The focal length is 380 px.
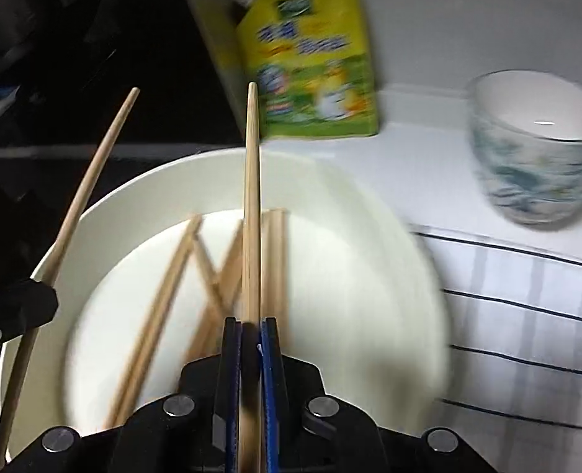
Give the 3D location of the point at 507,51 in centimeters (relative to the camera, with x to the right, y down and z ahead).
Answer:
(20.6, -17.0, 28.4)

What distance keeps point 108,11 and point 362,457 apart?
0.398 meters

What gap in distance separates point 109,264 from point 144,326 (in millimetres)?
79

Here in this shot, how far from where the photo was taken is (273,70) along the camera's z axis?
1.200 ft

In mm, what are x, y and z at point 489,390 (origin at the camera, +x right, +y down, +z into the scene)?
(135, 100, 215)

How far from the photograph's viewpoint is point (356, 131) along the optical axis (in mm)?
385

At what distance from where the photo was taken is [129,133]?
444 millimetres

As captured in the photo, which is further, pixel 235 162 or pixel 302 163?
pixel 235 162

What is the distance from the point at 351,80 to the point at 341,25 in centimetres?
5.6

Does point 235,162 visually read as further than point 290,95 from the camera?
No

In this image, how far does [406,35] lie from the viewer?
31.7 cm

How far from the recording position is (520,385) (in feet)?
0.693

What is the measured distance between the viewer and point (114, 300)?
292 millimetres

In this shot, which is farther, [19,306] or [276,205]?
[276,205]

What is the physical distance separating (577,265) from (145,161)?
0.472m

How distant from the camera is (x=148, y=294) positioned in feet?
0.949

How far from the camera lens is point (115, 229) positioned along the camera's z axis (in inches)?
11.86

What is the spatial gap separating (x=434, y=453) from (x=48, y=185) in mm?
582

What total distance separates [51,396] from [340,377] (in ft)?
0.726

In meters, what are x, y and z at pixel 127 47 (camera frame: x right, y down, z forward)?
(-0.162, -0.195, 0.330)

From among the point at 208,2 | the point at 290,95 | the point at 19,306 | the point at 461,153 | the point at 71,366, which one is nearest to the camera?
the point at 19,306

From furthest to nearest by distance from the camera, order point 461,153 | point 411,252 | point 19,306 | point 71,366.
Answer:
point 461,153 → point 71,366 → point 411,252 → point 19,306

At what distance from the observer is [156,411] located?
0.072m
